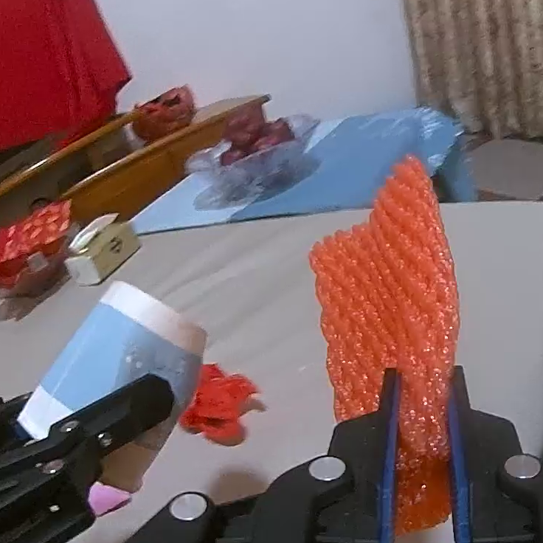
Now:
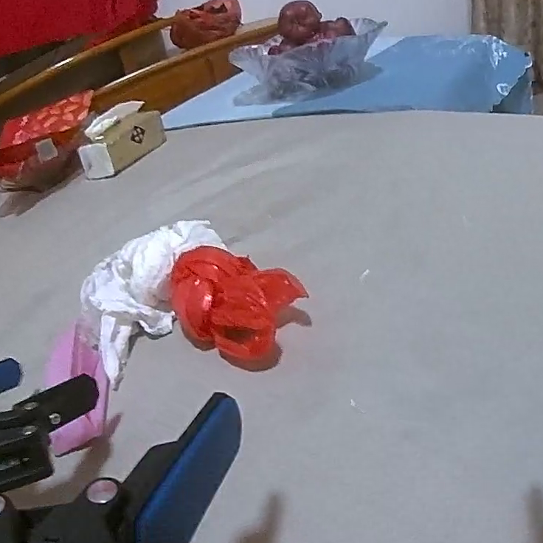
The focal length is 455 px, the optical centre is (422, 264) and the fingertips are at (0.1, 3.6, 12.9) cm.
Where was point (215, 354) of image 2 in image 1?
[201, 436]
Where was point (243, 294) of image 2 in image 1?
[214, 396]
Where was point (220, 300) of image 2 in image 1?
[198, 400]
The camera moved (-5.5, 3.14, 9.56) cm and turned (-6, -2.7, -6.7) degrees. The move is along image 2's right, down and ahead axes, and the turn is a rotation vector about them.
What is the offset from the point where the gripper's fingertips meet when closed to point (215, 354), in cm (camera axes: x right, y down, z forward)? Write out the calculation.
Match in image 1: (201, 436)
Lens distortion: too large to triangulate
Estimated depth ~ 23.6 cm
Right of the camera ~ -11.7 cm
Down from the camera ~ 5.1 cm
From the fingertips = (right, down, depth) - fingertips = (-11.7, 5.1, 23.6) - (0.1, 3.6, 12.9) = (-11.8, 1.5, 10.7) cm
If I closed now, would that point be between the fingertips? no
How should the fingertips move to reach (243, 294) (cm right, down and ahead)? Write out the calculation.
Match in image 1: (214, 396)
Lens distortion: too large to triangulate
Estimated depth ~ 21.8 cm
Right of the camera ~ -9.0 cm
Down from the camera ~ 1.5 cm
From the fingertips = (right, down, depth) - fingertips = (-9.0, 1.5, 21.8) - (0.1, 3.6, 12.9) = (-9.1, -2.1, 8.9) cm
If I closed now, would that point be between the fingertips? no
